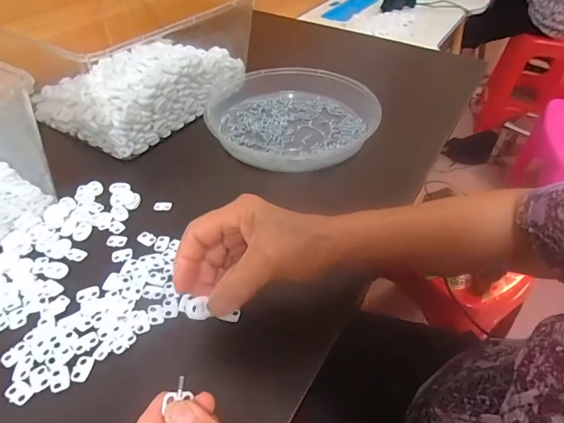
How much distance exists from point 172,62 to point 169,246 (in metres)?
0.255

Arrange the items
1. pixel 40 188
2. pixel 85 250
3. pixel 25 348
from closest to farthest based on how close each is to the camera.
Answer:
pixel 25 348, pixel 85 250, pixel 40 188

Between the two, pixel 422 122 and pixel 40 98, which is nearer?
pixel 40 98

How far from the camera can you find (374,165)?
108.0 centimetres

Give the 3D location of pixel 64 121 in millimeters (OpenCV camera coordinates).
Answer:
(-286, -119, 509)

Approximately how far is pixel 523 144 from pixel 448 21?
69.7 cm

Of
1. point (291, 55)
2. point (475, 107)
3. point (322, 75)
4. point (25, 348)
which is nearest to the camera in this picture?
point (25, 348)

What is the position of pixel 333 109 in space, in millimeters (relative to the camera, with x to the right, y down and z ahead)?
(79, -156, 582)

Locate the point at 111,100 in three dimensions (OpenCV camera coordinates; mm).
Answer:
(-206, -135, 465)

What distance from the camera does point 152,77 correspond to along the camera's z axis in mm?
472

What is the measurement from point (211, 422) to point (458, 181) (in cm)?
175.5

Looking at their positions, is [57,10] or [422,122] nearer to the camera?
[57,10]

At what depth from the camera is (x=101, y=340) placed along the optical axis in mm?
315

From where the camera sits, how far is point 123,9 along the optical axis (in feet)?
2.372

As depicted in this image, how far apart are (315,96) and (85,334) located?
17.88 inches

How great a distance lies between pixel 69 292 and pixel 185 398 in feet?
0.589

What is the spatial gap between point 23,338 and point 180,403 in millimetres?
175

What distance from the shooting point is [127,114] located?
0.447 m

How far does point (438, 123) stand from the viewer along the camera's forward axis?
0.954 meters

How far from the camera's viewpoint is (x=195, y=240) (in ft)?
0.904

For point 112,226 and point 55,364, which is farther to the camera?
point 112,226

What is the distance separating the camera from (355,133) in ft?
1.713

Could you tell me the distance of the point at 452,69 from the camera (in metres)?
0.811
